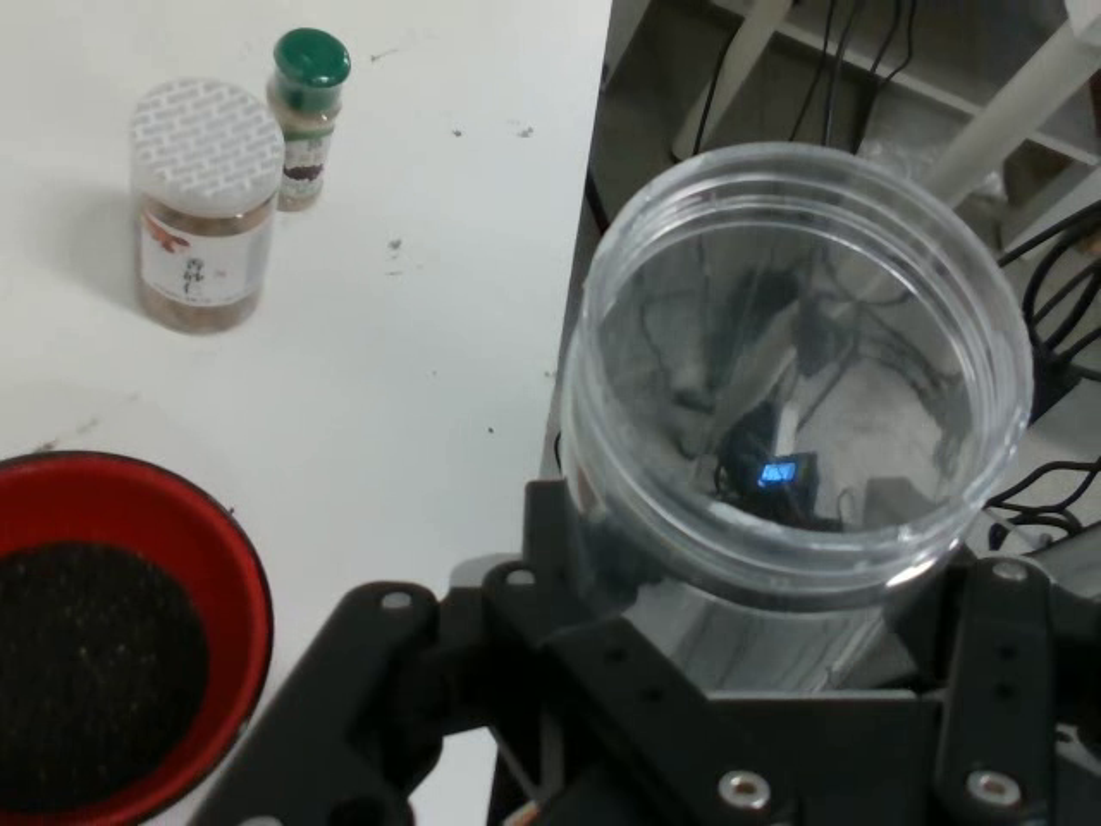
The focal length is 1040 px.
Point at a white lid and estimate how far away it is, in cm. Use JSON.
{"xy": [203, 138], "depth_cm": 45.0}
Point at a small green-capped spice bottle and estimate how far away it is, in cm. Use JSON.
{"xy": [312, 59], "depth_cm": 50.9}
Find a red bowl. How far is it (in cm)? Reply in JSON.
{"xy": [90, 498], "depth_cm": 44.2}
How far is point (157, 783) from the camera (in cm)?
40.4
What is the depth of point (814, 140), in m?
1.537
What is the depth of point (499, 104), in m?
0.675
